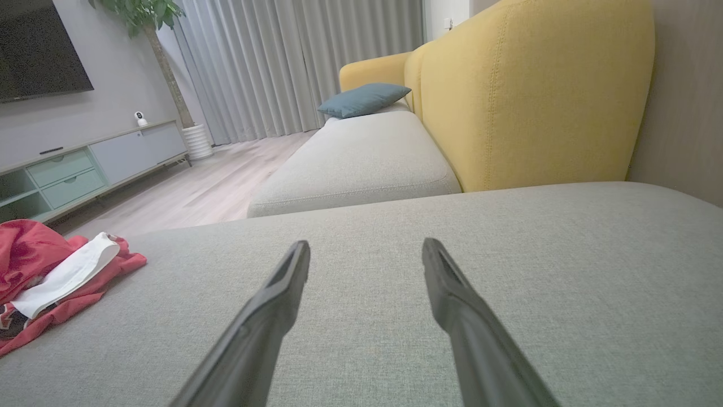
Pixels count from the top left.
> How far away does the surface at x=582, y=232 sit from the point where this was shot? A rough figure will do.
0.3 m
> how much deeper in the frame is the low cabinet seen at x=85, y=164 than the surface at x=518, y=288
A rough figure will do.
1.7 m
> What's the z-distance of the garment seen at x=51, y=277 from the camera? A rough figure will do.
0.4 m
> The surface at x=296, y=73 is how far from the camera? A rough figure will do.
3.5 m
